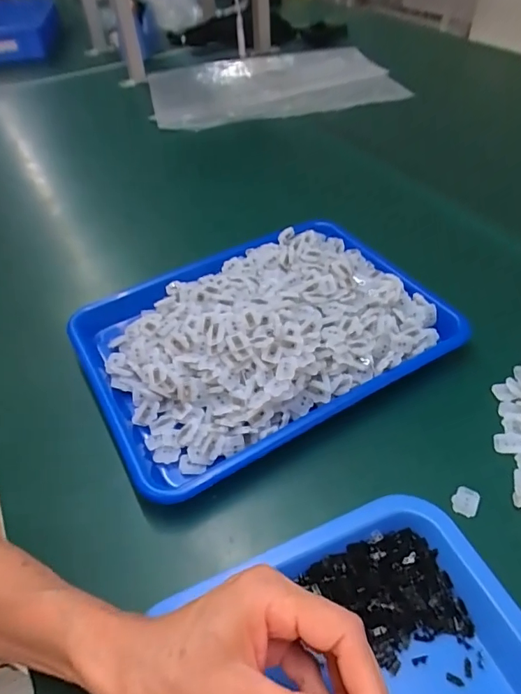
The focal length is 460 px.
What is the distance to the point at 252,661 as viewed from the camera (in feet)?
0.658

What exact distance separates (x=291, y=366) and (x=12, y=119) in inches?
49.01

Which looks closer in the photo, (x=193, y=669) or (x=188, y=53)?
(x=193, y=669)

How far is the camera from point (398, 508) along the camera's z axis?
31.4cm

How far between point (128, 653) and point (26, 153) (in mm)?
1423

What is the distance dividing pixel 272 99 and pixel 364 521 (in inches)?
32.47

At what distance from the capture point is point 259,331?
0.400 meters

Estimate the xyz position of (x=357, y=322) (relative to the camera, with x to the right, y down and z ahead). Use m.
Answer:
(0.089, -0.023, 0.423)

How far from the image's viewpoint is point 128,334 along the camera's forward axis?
45.1 cm

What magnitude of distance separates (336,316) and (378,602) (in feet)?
0.777

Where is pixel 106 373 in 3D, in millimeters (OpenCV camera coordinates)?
(-144, 25, 432)

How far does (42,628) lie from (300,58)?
1.082 metres

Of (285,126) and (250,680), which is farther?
(285,126)

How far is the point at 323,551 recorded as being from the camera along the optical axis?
0.998 feet

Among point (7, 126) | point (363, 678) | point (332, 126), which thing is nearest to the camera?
point (363, 678)

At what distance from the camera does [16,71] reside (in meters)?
1.143

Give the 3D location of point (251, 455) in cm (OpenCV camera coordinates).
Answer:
(-0.7, 8.2, 35.0)

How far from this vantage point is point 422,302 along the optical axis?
44.8cm

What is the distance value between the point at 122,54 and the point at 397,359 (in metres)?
1.100

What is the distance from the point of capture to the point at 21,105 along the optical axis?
1139mm

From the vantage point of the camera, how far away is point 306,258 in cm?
48.1

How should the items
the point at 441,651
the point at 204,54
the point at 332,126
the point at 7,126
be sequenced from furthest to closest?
the point at 7,126 → the point at 204,54 → the point at 332,126 → the point at 441,651

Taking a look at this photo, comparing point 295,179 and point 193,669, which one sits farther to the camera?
point 295,179
